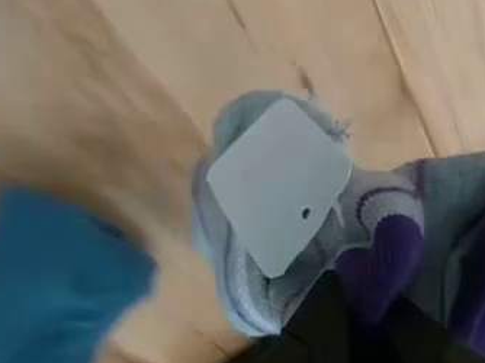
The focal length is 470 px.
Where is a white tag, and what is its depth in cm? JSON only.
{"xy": [280, 173], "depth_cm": 10.5}
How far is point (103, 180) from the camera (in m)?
0.17
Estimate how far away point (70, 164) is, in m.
0.17
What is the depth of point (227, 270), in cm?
11.2
